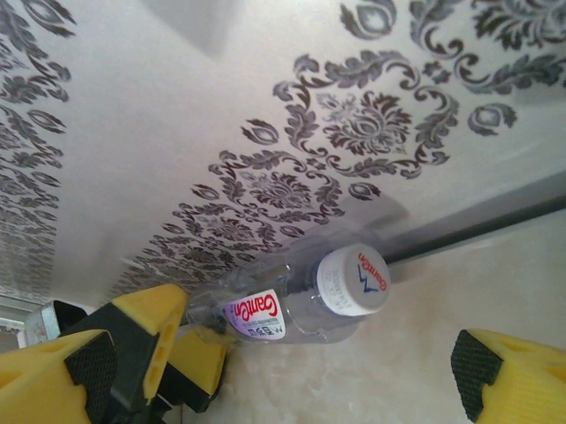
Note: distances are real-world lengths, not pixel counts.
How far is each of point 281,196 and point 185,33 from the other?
0.09 meters

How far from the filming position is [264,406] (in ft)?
0.77

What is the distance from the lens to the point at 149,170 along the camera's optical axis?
0.574 ft

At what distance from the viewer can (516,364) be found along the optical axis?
0.07 m

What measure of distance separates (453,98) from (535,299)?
0.08 m

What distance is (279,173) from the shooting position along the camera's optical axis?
16.0 centimetres

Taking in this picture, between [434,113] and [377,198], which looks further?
[377,198]

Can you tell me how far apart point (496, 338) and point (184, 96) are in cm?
12.3

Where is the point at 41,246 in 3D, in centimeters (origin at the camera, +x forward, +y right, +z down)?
(30.7, -21.6, 2.8)

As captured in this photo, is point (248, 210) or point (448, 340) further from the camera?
point (248, 210)

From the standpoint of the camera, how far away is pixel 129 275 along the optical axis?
0.34m

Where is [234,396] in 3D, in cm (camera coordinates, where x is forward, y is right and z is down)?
(27.5, -3.9, 14.4)

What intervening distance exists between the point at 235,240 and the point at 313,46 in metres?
0.15

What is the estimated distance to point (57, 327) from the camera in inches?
9.61

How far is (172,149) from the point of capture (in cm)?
15.8

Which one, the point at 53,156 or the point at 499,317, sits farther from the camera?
the point at 53,156

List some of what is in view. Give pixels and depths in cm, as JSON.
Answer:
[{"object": "bottle", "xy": [264, 309], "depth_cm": 18.8}]

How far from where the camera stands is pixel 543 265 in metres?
0.12
